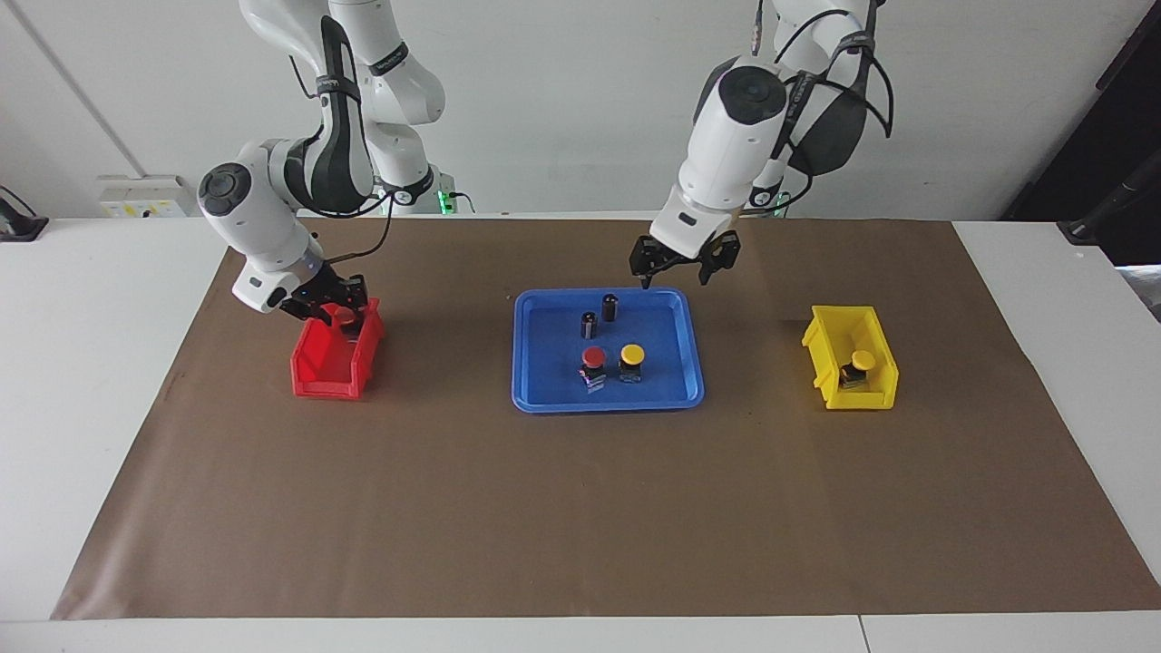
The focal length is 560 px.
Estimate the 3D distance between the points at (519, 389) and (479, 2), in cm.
109.0
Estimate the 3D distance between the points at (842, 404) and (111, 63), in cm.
203.0
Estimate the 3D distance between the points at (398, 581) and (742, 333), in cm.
72.8
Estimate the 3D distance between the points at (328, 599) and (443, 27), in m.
1.391
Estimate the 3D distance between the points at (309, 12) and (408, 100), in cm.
35.4
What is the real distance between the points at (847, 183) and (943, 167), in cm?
32.2
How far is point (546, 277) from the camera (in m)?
1.146
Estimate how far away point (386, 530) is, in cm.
84.5
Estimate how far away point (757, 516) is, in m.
0.870
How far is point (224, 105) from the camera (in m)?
1.660
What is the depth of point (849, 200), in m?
2.057
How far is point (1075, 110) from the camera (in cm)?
177.8
